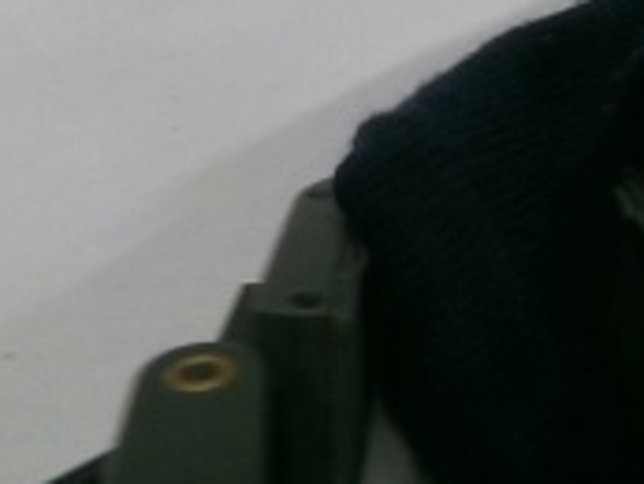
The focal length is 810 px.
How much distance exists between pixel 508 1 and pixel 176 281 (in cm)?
7.5

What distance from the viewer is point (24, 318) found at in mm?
109

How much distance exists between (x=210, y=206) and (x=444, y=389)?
0.048m

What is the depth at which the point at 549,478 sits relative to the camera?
8.3cm

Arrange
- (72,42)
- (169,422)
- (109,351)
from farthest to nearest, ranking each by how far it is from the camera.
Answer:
(72,42) → (109,351) → (169,422)

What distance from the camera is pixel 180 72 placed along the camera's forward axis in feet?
0.417

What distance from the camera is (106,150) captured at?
120 millimetres

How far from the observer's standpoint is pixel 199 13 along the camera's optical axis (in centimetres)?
13.2

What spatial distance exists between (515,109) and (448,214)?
17 mm

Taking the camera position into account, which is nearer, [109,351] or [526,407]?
[526,407]

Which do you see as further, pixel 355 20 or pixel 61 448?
pixel 355 20

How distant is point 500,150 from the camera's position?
0.092 m

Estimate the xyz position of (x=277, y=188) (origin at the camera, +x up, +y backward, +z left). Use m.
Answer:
(0.008, -0.119, 0.006)

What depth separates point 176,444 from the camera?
0.207 feet

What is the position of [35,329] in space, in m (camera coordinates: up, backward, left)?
(-0.011, -0.109, 0.036)

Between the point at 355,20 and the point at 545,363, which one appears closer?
the point at 545,363

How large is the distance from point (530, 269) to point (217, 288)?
4.4cm

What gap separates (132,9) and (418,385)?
8.1 cm

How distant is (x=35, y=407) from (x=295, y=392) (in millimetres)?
45

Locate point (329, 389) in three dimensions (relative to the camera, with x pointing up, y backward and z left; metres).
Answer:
(-0.013, -0.073, -0.001)

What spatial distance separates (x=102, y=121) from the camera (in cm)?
12.2

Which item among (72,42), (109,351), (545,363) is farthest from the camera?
(72,42)

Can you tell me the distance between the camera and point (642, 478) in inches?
3.27
